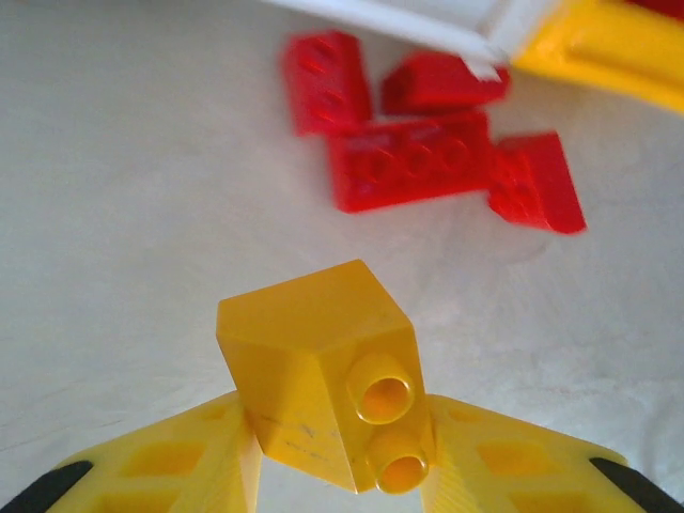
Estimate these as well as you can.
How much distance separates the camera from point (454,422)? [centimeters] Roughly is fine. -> ~7 cm
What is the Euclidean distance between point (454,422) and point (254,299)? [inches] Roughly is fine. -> ~2 in
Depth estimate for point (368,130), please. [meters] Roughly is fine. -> ~0.16 m
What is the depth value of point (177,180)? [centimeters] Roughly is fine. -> ~16 cm
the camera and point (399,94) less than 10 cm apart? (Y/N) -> N
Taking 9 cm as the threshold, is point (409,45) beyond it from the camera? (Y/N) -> Y
